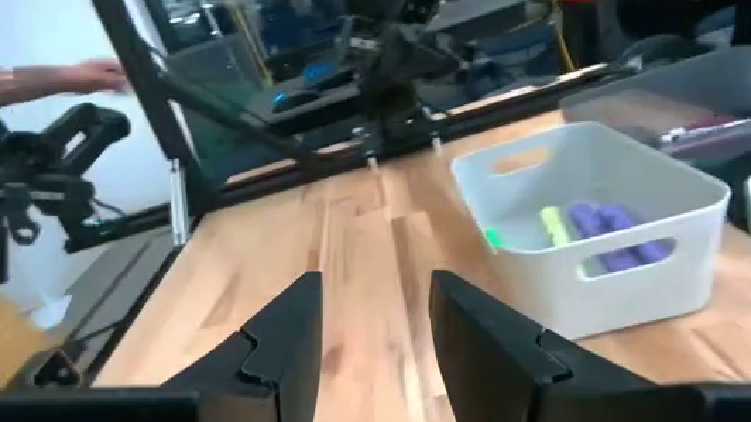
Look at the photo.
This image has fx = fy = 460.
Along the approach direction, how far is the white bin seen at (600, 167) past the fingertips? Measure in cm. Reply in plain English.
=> Depth-wise, along the approach, the white bin seen at (600, 167) lies in front of the fingers by 31.5 cm.
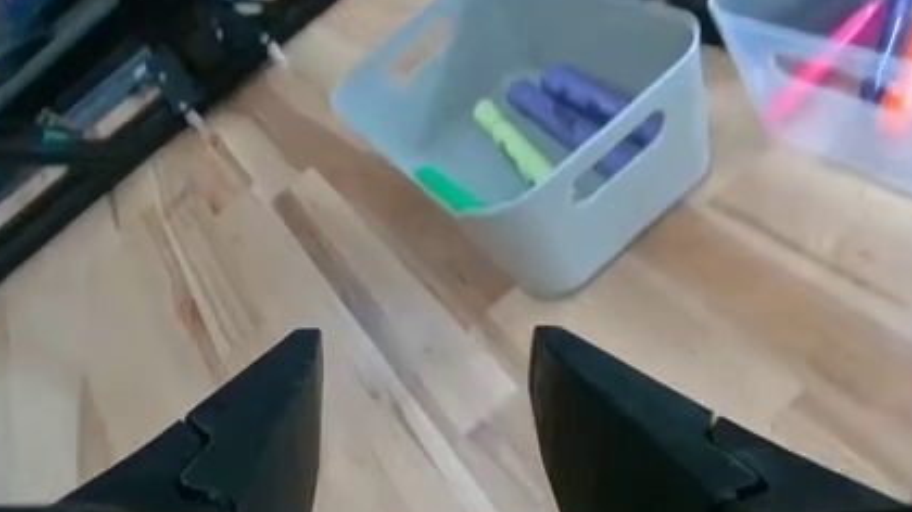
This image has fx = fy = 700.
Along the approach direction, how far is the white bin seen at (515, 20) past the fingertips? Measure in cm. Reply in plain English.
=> Depth-wise, along the approach, the white bin seen at (515, 20) lies in front of the fingers by 38.6 cm.
